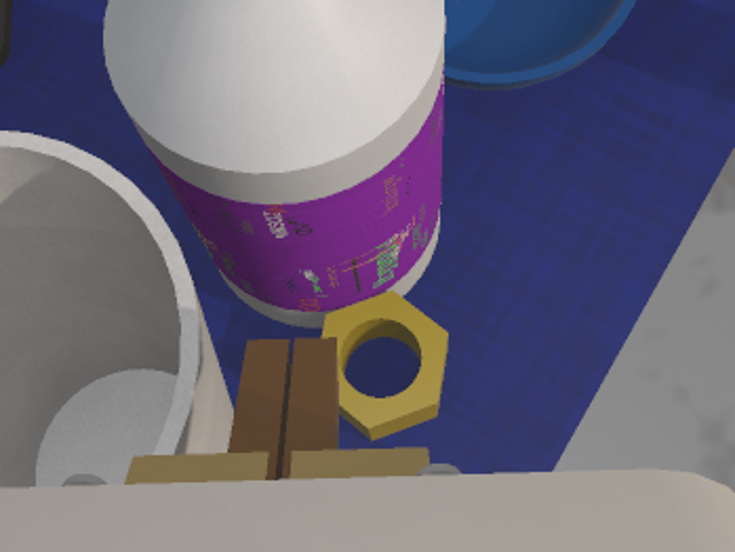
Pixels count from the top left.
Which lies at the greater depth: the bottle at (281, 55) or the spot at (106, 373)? It would be the spot at (106, 373).
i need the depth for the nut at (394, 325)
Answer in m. Somewhere near 0.26 m.
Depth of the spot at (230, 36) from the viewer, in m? Maybe 0.17 m.
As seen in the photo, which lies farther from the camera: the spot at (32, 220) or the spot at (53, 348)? The spot at (53, 348) lies farther out.
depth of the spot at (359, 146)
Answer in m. It's roughly 0.18 m from the lens.
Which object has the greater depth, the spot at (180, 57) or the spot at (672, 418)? Looks like the spot at (672, 418).
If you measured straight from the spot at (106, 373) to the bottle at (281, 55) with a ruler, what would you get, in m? Roughly 0.13 m.
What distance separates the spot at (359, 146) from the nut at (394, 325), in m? approx 0.09 m
